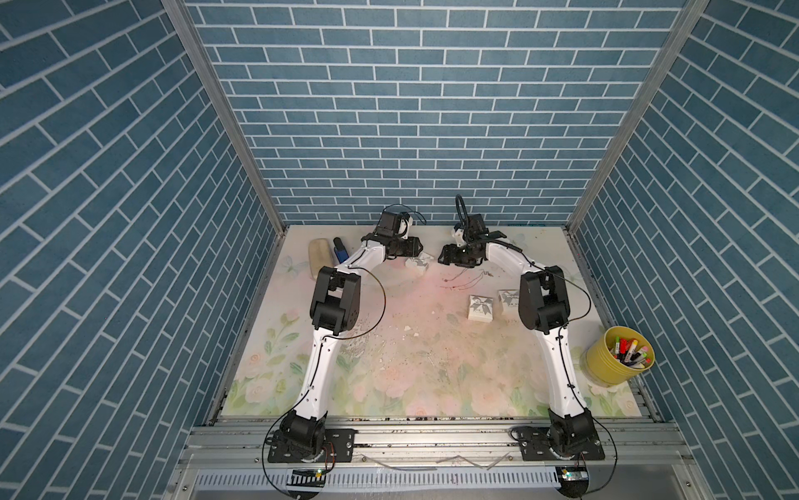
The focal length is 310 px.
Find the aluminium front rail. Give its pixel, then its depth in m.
(395, 459), 0.745 m
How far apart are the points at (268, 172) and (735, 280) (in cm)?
130.4
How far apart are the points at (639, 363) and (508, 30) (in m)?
0.879
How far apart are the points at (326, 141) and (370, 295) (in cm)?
51.7
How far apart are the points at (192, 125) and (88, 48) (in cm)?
25.8
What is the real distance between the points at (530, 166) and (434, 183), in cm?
33.6
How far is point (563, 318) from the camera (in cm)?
66.5
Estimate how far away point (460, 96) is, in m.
0.878
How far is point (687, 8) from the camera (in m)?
0.719
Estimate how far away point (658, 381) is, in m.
0.848
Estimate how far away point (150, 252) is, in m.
0.654
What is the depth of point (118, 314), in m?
0.581
